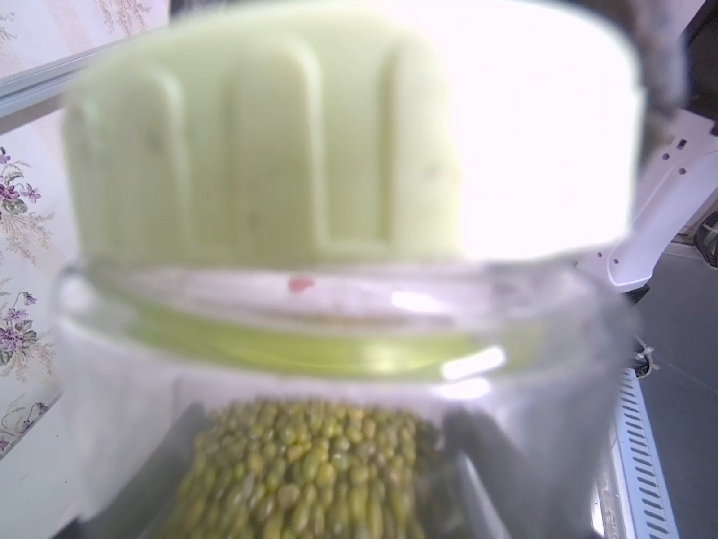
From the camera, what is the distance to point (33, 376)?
0.45 m

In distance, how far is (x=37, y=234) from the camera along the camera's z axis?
42.4 cm

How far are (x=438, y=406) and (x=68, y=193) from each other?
648 millimetres

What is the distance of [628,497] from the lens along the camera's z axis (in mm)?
392

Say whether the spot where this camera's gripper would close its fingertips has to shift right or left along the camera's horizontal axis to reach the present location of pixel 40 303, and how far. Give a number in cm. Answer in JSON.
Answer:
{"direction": "left", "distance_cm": 51.2}

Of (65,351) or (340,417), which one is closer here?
(340,417)

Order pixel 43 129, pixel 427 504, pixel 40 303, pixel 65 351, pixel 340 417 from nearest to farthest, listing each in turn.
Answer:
1. pixel 427 504
2. pixel 340 417
3. pixel 43 129
4. pixel 40 303
5. pixel 65 351

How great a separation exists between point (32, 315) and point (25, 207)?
0.532 ft

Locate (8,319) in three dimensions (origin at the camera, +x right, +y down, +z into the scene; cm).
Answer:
(-53.7, 7.2, 40.7)

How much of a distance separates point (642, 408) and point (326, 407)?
558mm

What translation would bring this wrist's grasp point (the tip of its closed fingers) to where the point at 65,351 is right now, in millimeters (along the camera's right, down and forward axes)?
(-512, 88, 389)

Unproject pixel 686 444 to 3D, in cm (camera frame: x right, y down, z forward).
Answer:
(40.7, 20.5, 43.0)

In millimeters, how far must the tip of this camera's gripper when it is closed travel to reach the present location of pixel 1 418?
655

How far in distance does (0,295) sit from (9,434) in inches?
8.51

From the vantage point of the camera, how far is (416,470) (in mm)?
62

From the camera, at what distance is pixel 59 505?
36.9 centimetres

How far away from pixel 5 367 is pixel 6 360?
0.01 meters

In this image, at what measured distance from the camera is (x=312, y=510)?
0.07 m

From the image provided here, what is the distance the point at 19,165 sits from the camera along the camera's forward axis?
1.286ft

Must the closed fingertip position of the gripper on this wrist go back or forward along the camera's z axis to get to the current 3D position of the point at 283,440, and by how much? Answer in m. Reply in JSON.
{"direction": "back", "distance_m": 0.026}

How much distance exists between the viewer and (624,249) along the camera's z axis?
0.35 meters

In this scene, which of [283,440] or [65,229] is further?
[65,229]

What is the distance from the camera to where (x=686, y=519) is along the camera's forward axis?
38.2 centimetres

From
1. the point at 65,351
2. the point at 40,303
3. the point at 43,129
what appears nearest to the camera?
the point at 43,129

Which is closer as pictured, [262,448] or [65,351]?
[262,448]

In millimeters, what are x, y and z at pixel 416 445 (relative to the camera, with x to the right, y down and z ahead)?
(11, 34, 64)

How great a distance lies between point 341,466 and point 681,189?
359 millimetres
